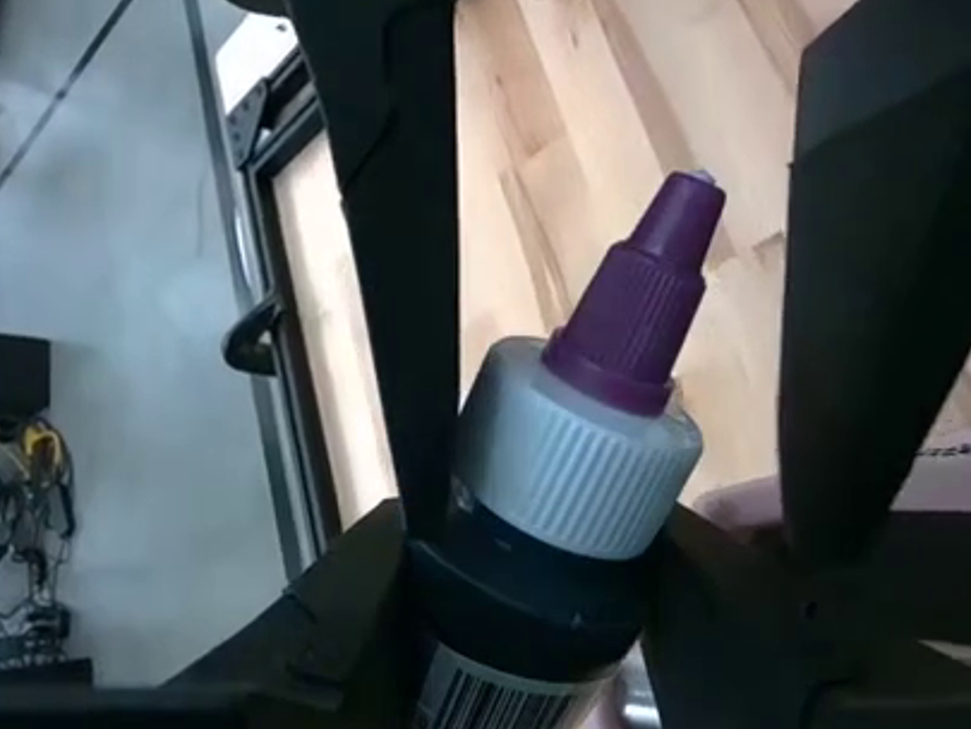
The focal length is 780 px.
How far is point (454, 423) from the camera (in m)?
0.08
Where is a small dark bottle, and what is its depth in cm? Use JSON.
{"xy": [511, 646], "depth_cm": 8.0}
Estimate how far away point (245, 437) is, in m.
2.16
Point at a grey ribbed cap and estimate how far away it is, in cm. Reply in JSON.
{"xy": [586, 440], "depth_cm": 7.7}
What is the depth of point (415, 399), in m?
0.08
